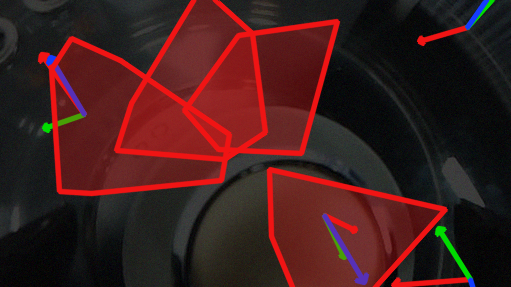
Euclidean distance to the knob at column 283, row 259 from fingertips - 0.8 in
